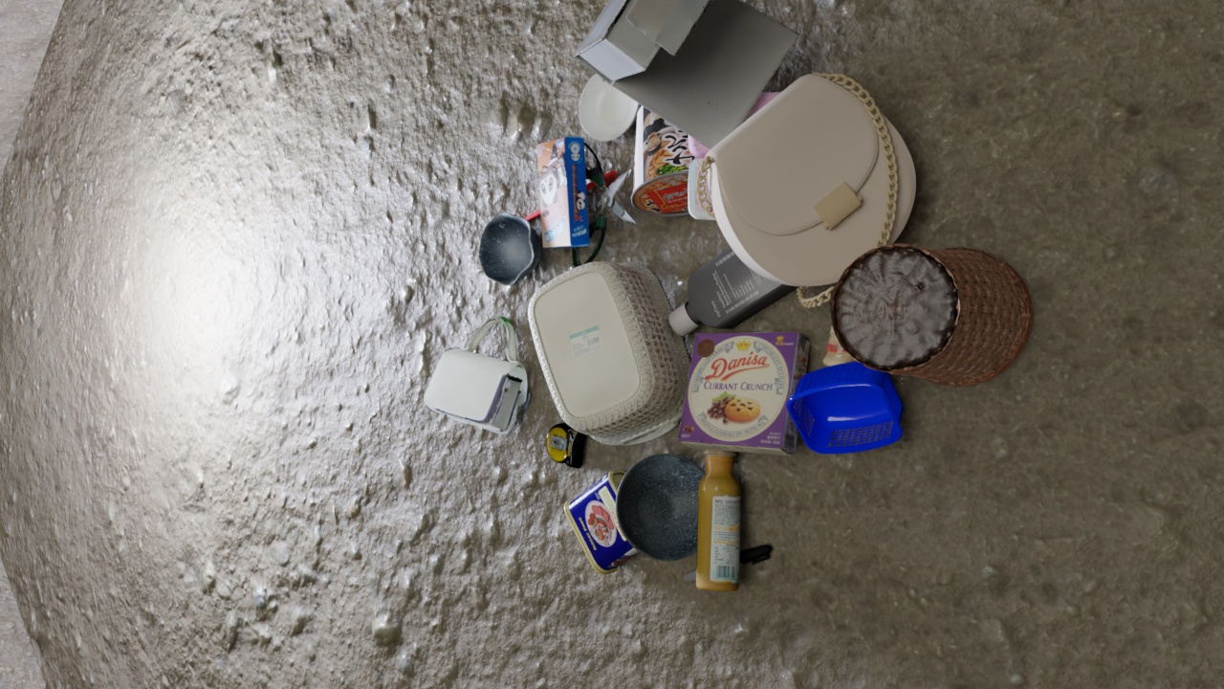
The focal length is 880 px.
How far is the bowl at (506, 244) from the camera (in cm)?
132.6
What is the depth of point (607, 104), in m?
1.23
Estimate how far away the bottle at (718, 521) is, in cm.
110.6
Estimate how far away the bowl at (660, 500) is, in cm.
115.2
